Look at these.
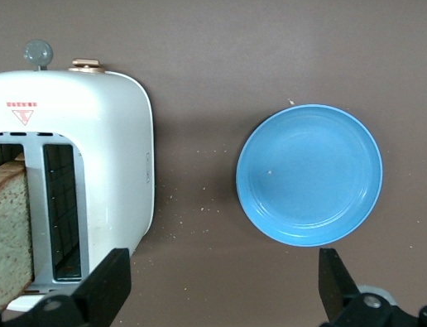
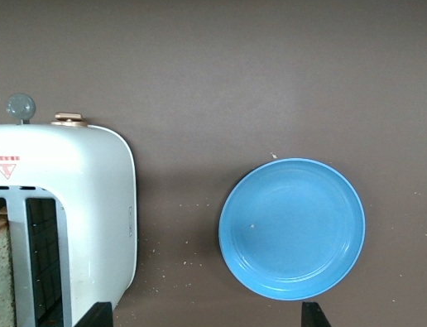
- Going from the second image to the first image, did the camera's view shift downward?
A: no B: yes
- B: yes
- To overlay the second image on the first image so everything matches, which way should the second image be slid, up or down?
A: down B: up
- B: up
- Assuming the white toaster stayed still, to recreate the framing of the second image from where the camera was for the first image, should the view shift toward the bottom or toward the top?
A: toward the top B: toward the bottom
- A: toward the top
